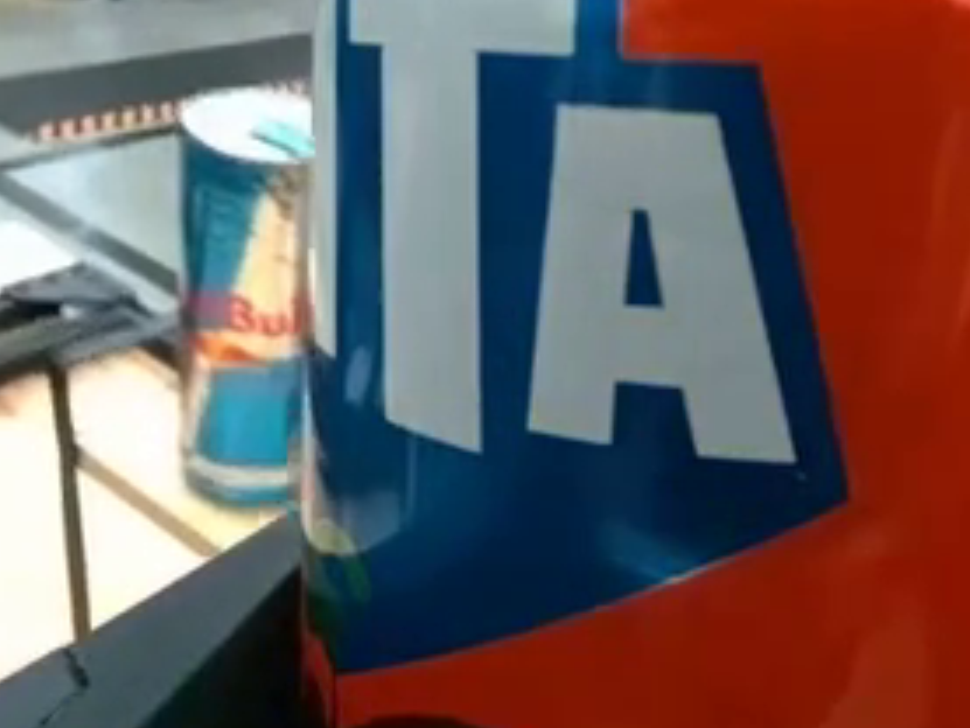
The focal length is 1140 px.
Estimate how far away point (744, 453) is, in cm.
6.1
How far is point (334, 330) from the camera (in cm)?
7.1
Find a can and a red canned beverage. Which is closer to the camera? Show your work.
Can: at (250, 141), depth ≈ 34.0 cm
Red canned beverage: at (831, 8), depth ≈ 5.3 cm
Compare the depths: 5.3 < 34.0
Answer: red canned beverage
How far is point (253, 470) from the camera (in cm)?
38.9
